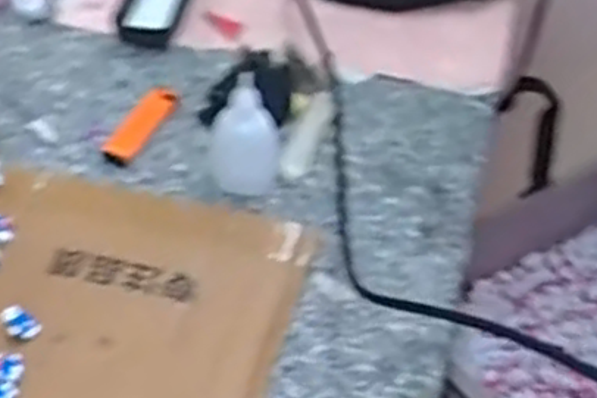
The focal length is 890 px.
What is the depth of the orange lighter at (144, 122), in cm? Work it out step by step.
Opposite edges: (169, 90), (110, 161)
Actual span ≈ 6.8 cm
Apparent span = √((169 − 110)² + (161 − 90)²) = 92 px
Depth = focal length × actual span ÷ apparent span = 890 × 6.8 ÷ 92 = 65.8 cm
